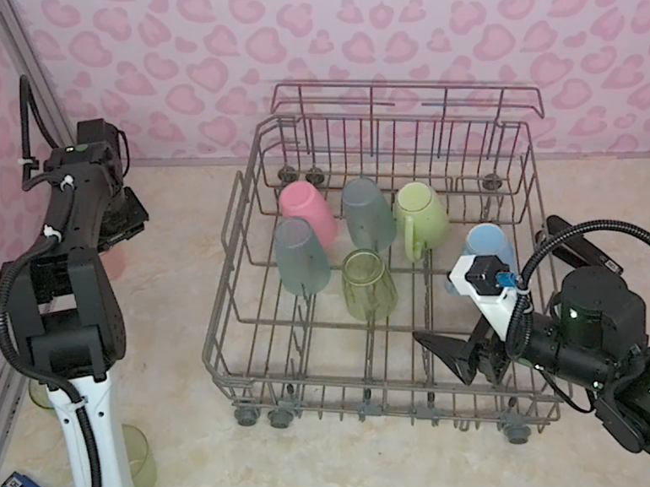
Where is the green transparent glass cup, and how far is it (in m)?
(367, 285), 0.909 m
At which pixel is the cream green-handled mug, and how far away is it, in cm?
(422, 215), 97.0 cm
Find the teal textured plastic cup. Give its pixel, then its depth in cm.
(371, 222), 101.1 cm
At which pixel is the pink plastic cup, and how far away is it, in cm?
(301, 199), 98.2 cm
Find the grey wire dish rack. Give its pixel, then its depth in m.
(350, 218), 1.017 m
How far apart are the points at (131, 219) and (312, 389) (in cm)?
37.5
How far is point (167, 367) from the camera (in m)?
0.962
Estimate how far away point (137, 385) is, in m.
0.943
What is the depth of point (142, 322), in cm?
101.6
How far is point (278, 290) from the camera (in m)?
1.008
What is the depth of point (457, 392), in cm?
88.5
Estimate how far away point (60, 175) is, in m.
0.747
